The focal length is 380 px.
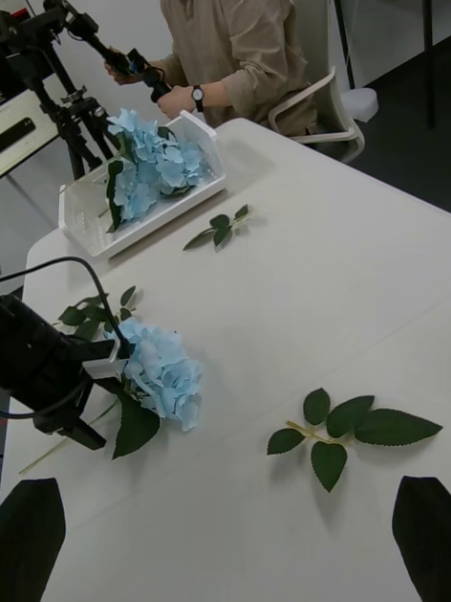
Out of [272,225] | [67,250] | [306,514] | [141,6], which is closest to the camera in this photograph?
[306,514]

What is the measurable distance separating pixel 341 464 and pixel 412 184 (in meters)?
1.775

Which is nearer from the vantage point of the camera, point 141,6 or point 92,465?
point 92,465

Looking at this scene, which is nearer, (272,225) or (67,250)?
(272,225)

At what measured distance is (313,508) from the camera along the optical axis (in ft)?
1.117

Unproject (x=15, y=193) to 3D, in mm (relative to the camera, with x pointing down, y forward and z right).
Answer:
(-607, 2096, -1188)

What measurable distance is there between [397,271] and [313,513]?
305 millimetres

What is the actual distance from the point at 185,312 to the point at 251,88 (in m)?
0.812

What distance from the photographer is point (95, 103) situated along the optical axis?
1154 mm

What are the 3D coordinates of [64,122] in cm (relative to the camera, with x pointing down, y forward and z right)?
(-52.1, 108.0, -46.8)

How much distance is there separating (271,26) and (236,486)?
1.151m

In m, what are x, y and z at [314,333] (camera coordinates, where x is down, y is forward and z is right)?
(0.041, 0.471, 0.111)

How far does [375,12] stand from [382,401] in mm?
2744

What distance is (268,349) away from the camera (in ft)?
1.583

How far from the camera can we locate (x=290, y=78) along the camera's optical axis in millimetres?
1162

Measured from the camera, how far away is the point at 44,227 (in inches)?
88.82

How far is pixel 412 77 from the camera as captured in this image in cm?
244.8

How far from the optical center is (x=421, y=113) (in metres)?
2.124

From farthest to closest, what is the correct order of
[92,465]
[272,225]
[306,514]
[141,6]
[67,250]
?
[141,6]
[67,250]
[272,225]
[92,465]
[306,514]

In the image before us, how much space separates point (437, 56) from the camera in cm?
249.0

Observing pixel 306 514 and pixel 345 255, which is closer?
pixel 306 514

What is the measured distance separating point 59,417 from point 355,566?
33.0 centimetres

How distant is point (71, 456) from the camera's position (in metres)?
0.498
